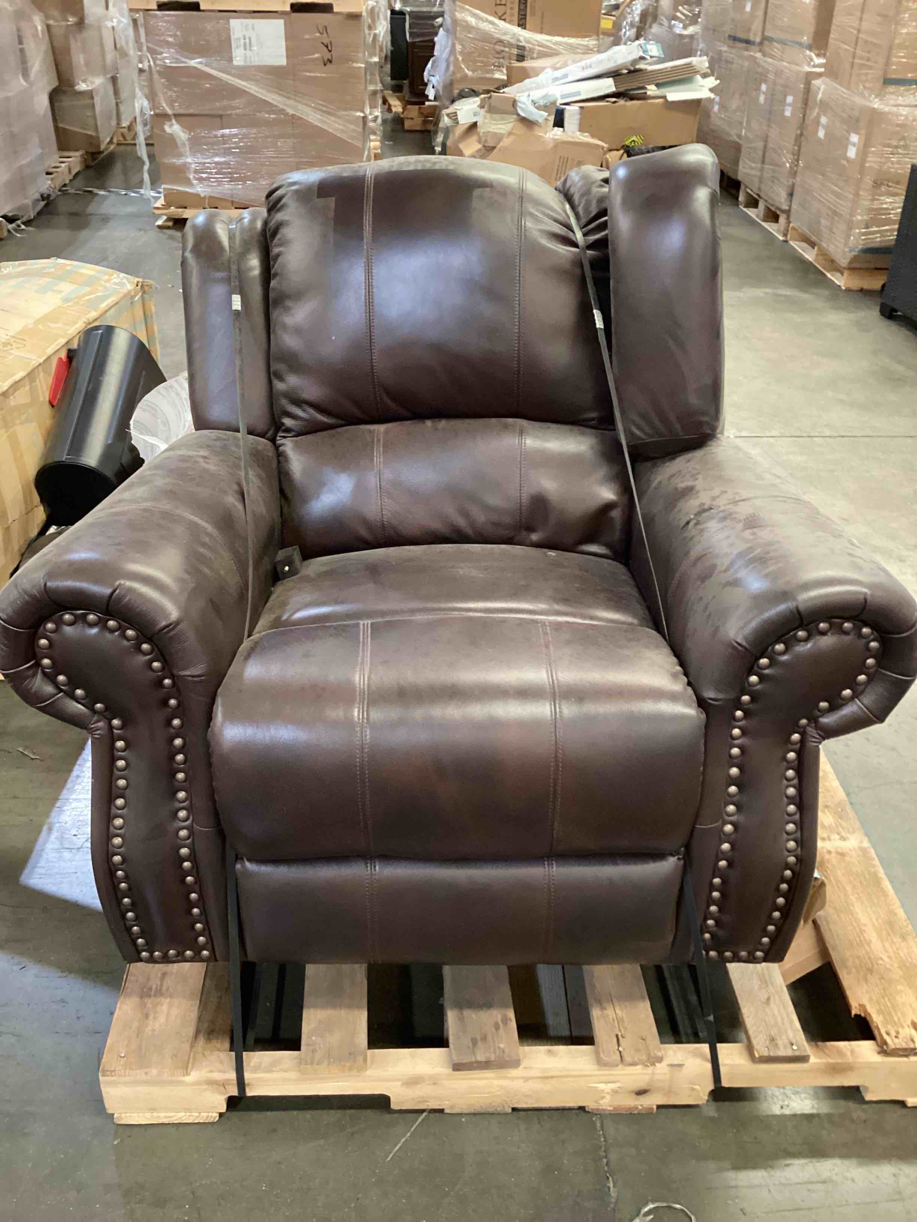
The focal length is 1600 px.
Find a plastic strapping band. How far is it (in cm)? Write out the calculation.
Position in the image: (251, 584)
Edge pixels: (232, 224), (239, 1091)
Size in the image = √((239 - 232)² + (1091 - 224)²) = 867 px
Actual size ≈ 115.3 cm
Depth = focal length · actual size / size in the image = 1600 · 115.3 / 867 = 212.8 cm
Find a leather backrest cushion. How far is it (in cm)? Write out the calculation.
Position in the image: (428, 298)
Edge pixels: (272, 271), (592, 328)
Size in the image = √((592 - 272)² + (328 - 271)²) = 325 px
Actual size ≈ 50.4 cm
Depth = focal length · actual size / size in the image = 1600 · 50.4 / 325 = 248.1 cm
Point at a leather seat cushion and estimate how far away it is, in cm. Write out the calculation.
Position in the image: (456, 714)
Edge pixels: (214, 717), (695, 710)
Size in the image = √((695 - 214)² + (717 - 710)²) = 481 px
Actual size ≈ 61.8 cm
Depth = focal length · actual size / size in the image = 1600 · 61.8 / 481 = 205.6 cm
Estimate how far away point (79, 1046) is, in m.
2.22
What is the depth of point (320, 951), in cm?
214.1
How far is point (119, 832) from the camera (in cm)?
210.2
